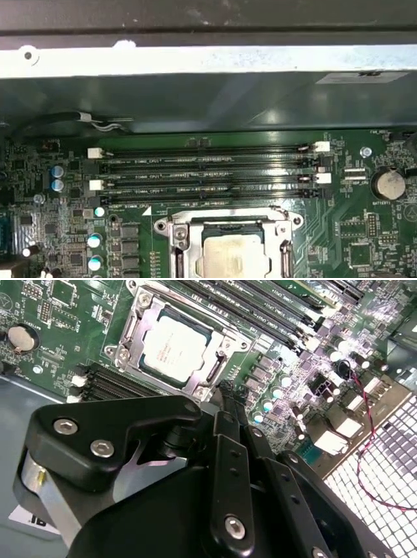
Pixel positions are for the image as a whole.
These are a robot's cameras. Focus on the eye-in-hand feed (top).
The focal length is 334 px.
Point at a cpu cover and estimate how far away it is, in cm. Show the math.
Position in the image: (186, 257)
Opposite edges: (170, 264), (290, 257)
Size in pixels = sqrt((290 - 170)^2 + (264 - 257)^2) = 120 px
Physical size ≈ 8.1 cm
Depth = focal length * physical size / size in pixels = 334 * 8.1 / 120 = 22.5 cm
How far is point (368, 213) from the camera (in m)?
0.233
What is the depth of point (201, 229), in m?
0.221
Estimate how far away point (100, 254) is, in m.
0.225
